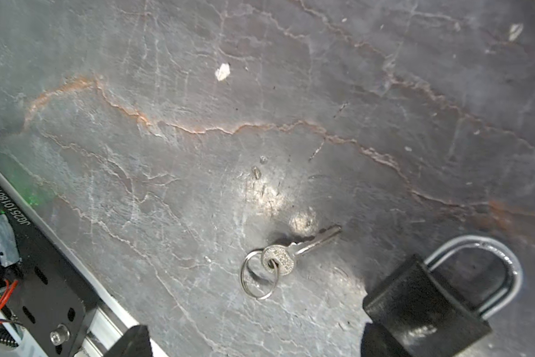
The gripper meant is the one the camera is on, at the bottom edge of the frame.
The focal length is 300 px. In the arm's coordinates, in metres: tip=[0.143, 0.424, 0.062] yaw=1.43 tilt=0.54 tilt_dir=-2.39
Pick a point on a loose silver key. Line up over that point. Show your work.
Loose silver key: pixel (293, 252)
Spot straight below the gripper: (300, 277)
Gap right in the image: about -0.004 m
Gap up in the image: about 0.012 m
Image right, in the arm's axes = (cos(yaw), sin(yaw)) = (cos(1.43), sin(1.43)) = (0.140, 0.990)
Image up, in the arm's axes = (-sin(yaw), cos(yaw)) = (-0.990, 0.140)
Move = gap right * image right + gap up * image up = -0.004 * (0.140, 0.990) + 0.012 * (-0.990, 0.140) = (-0.012, -0.002) m
Goal = tip + move = (0.143, 0.424) + (-0.012, -0.002) = (0.131, 0.422) m
Distance to move = sqrt((-0.012)^2 + (-0.002)^2) = 0.012 m
Lined up already (within 0.02 m)? 0.012 < 0.02, so yes
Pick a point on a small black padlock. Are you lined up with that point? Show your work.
Small black padlock: pixel (436, 304)
Spot straight below the gripper: (300, 277)
Gap right in the image: about 0.053 m
Gap up in the image: about 0.006 m (as if seen from straight overhead; perspective puts the point's pixel below the landing spot)
Image right, in the arm's axes = (cos(yaw), sin(yaw)) = (cos(1.43), sin(1.43)) = (0.140, 0.990)
Image up, in the arm's axes = (-sin(yaw), cos(yaw)) = (-0.990, 0.140)
Move = gap right * image right + gap up * image up = 0.053 * (0.140, 0.990) + 0.006 * (-0.990, 0.140) = (0.001, 0.053) m
Goal = tip + move = (0.143, 0.424) + (0.001, 0.053) = (0.144, 0.477) m
Distance to move = sqrt(0.001^2 + 0.053^2) = 0.053 m
Lined up (within 0.02 m)? 0.053 >= 0.02, so no
